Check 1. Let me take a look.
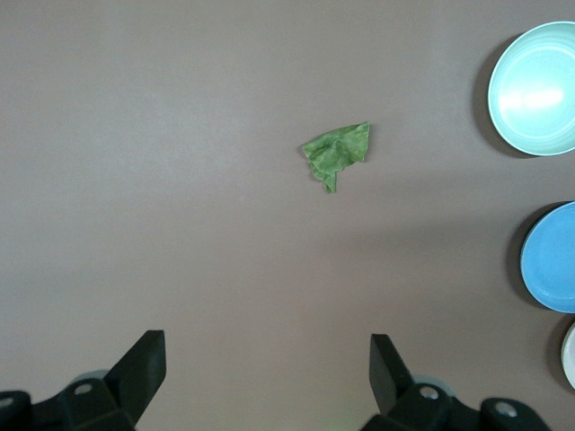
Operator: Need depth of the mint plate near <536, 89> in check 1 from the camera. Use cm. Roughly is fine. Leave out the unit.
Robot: 56
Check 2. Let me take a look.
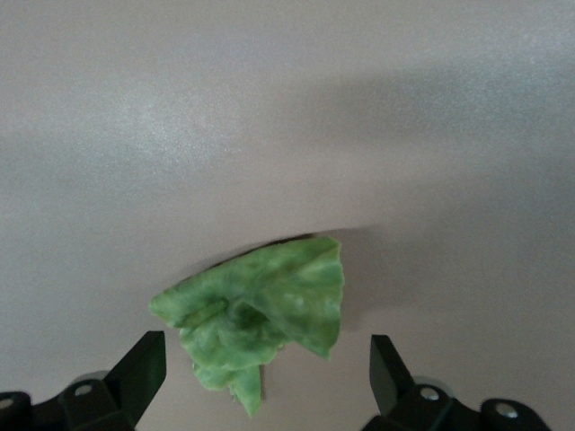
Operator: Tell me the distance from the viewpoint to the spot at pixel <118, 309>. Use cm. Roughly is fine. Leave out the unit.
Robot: 21
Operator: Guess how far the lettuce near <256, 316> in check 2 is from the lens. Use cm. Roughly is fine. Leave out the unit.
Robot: 19
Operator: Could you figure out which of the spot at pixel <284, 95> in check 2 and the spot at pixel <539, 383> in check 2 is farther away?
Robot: spot at pixel <539, 383> in check 2
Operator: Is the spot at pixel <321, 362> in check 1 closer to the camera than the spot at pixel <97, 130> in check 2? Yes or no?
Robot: no
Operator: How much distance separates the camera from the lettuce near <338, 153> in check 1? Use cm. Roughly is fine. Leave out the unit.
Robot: 57
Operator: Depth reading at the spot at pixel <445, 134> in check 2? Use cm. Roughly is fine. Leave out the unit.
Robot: 18
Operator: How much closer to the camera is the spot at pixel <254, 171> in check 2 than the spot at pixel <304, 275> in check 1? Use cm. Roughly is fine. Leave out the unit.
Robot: 44
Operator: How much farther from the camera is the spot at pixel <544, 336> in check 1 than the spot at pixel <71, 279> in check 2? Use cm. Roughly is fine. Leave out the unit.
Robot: 43
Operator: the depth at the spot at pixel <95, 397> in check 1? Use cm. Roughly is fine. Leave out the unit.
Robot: 10
